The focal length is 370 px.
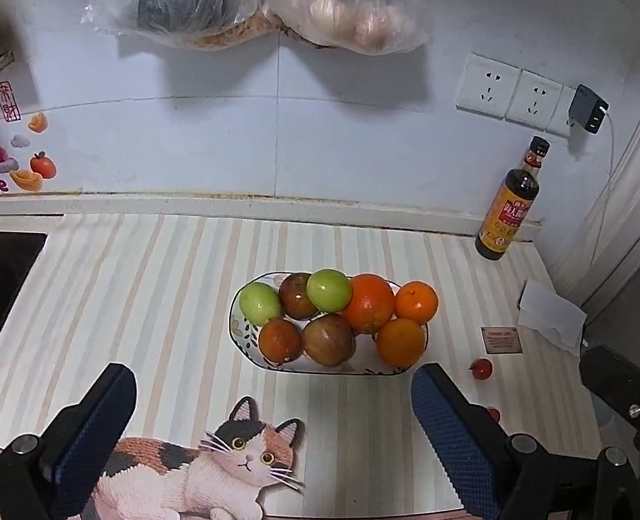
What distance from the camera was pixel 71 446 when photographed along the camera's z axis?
0.204 feet

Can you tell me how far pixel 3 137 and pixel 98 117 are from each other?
22.9 centimetres

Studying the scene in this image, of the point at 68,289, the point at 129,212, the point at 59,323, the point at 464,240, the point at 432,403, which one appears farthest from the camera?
the point at 464,240

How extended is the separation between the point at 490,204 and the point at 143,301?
24.71 inches

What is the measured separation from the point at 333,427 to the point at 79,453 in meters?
0.401

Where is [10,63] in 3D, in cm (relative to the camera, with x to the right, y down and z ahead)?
(-43.3, -29.2, 33.3)

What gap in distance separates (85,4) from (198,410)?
566 millimetres

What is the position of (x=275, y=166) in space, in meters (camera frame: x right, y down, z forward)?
(-0.070, -0.151, 0.578)

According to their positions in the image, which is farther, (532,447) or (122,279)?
(122,279)

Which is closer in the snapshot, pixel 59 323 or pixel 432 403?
pixel 432 403

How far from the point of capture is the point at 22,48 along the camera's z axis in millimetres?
353

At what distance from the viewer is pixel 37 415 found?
0.357m

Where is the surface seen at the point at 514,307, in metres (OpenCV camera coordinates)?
(0.345, 0.081, 0.583)

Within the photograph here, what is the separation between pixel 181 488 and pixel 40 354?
0.959 ft

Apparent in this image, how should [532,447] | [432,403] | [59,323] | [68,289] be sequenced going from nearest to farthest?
[532,447]
[432,403]
[59,323]
[68,289]

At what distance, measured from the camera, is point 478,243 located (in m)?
0.659

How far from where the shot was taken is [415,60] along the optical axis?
44.2 centimetres

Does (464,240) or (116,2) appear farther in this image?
(464,240)

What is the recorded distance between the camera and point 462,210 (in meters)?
0.657

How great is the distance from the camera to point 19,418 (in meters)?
0.346

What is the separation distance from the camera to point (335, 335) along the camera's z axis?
1.444ft

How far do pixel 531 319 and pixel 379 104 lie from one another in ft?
1.390

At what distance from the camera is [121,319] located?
0.480m
